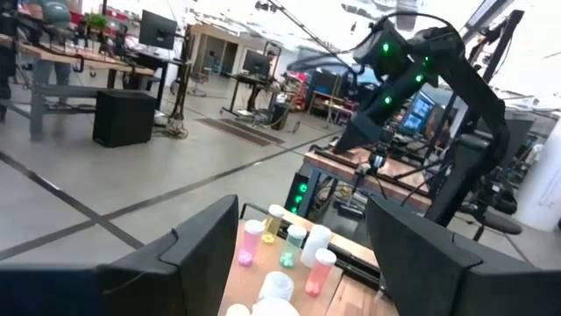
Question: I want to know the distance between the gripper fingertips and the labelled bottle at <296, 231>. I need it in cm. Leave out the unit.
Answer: 31.9

